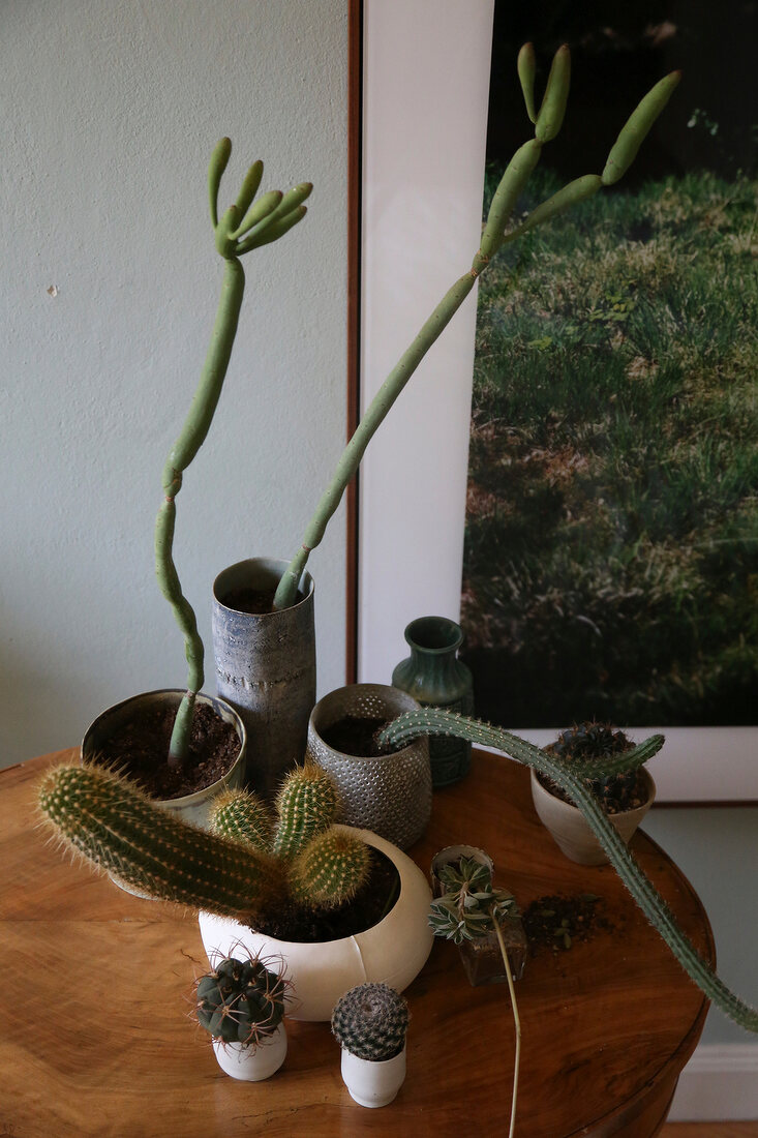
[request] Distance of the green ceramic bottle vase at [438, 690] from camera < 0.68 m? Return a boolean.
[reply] False
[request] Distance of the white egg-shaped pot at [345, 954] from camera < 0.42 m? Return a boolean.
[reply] False
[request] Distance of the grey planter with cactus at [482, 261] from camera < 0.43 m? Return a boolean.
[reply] False
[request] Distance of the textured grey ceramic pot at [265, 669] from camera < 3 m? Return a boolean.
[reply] True
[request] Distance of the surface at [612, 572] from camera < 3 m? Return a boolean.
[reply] True
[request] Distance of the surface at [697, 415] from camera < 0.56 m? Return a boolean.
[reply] False
